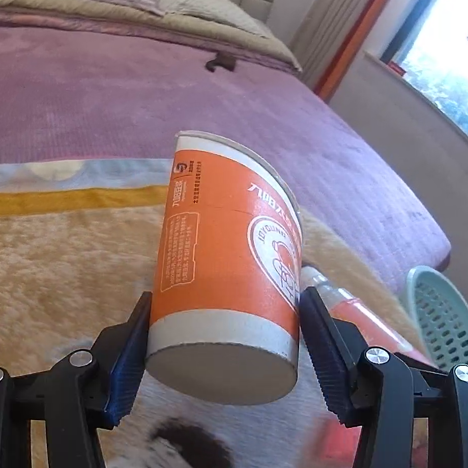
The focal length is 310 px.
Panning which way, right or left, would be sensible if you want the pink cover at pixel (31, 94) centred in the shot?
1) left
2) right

1

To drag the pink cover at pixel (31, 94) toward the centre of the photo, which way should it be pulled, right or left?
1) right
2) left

1

